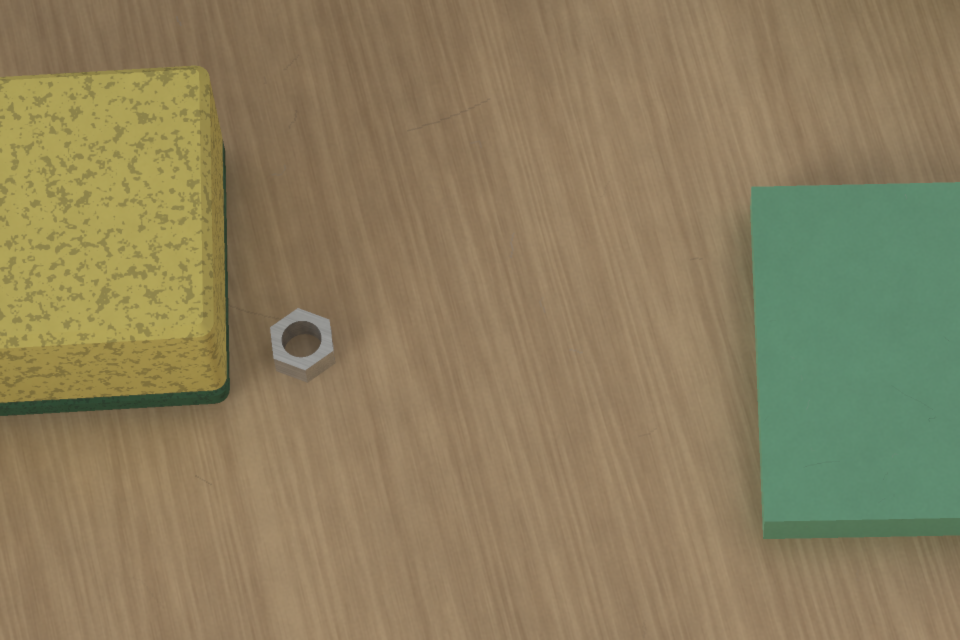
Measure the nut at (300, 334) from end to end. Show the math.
Physical span: about 1.6 cm
Endpoints: (297, 308), (307, 382)
Span in the image = sqrt((307 - 297)^2 + (382 - 308)^2) = 75 px
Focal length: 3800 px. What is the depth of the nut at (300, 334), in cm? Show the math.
Distance = focal length * physical span / span in the image = 3800 * 1.6 / 75 = 81.1 cm
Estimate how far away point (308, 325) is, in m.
0.815
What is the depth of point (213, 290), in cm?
78.7
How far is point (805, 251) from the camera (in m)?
0.812
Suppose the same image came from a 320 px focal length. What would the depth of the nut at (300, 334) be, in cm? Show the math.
Distance = focal length * physical span / span in the image = 320 * 1.6 / 75 = 6.8 cm
